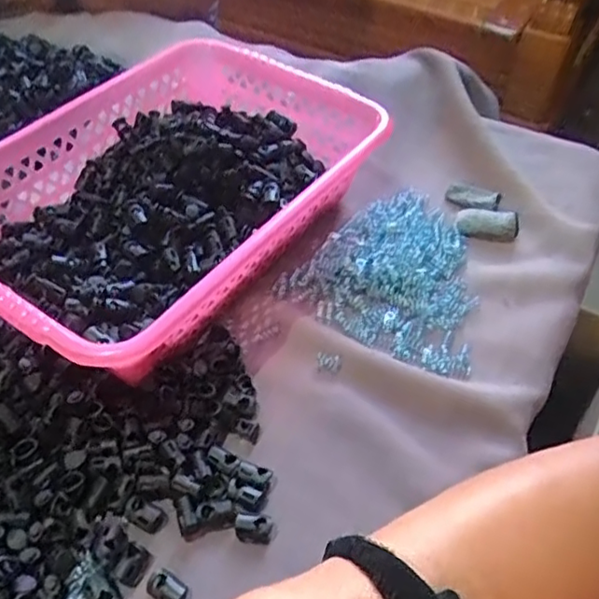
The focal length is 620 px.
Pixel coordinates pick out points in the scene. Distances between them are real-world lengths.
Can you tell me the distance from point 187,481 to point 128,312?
11.8 cm

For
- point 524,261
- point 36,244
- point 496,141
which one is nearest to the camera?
point 36,244

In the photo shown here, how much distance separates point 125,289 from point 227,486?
149mm

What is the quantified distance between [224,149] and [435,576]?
1.157 feet

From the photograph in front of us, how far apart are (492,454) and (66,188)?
1.208 feet

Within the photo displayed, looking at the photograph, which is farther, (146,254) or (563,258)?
(563,258)

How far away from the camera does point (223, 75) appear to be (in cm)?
55.9

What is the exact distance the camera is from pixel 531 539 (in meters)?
0.274

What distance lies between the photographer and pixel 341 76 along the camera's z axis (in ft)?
2.072

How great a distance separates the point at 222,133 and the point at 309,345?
0.667ft

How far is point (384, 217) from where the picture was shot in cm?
50.3

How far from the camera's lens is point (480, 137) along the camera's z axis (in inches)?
23.85

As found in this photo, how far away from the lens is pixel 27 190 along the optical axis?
18.22 inches

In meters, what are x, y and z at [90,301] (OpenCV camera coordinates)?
(-0.137, 0.002, 0.405)

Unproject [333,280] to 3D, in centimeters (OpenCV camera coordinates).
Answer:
(2.5, -1.4, 45.9)

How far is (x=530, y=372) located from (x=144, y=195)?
1.018 feet

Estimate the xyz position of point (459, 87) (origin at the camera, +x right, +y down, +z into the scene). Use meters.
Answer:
(0.156, -0.207, 0.603)

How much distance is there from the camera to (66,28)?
0.736m

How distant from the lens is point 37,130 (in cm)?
45.7

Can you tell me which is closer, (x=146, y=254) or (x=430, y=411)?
(x=430, y=411)

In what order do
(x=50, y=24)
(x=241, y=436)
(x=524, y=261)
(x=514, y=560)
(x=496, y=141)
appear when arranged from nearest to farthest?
(x=514, y=560)
(x=241, y=436)
(x=524, y=261)
(x=496, y=141)
(x=50, y=24)

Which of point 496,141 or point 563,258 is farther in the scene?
point 496,141

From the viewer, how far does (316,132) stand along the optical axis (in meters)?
0.528
